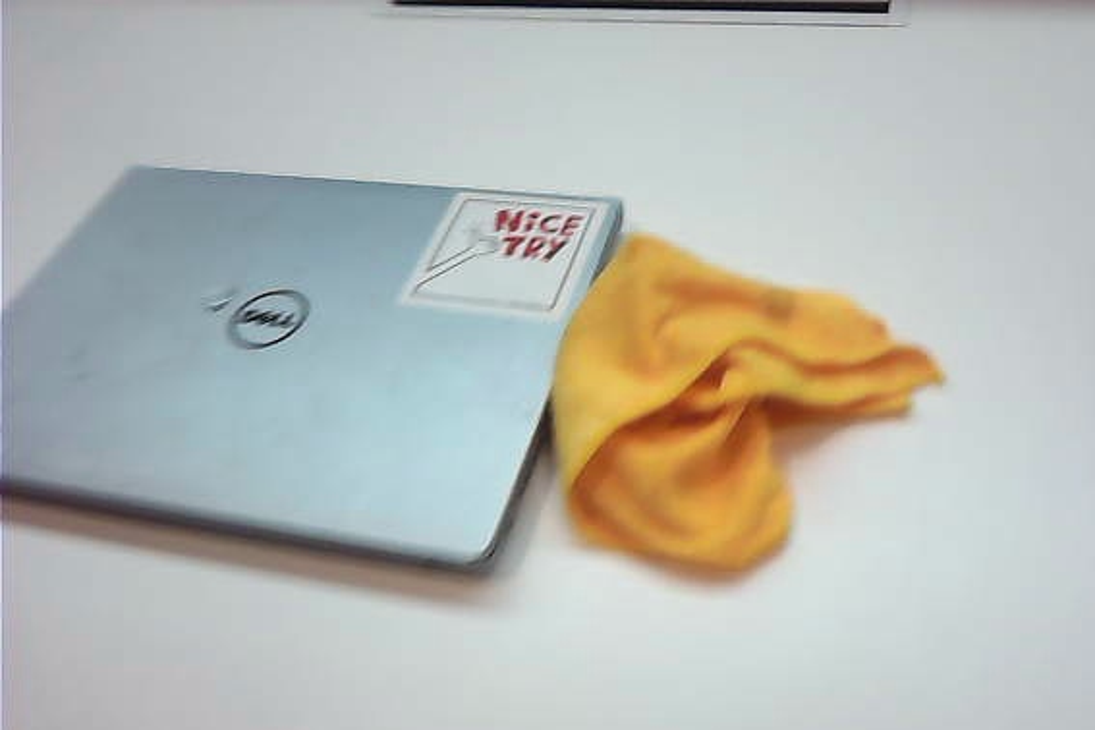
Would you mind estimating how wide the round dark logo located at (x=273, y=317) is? about 4.1 cm
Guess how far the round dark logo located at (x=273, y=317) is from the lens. about 45.6 cm
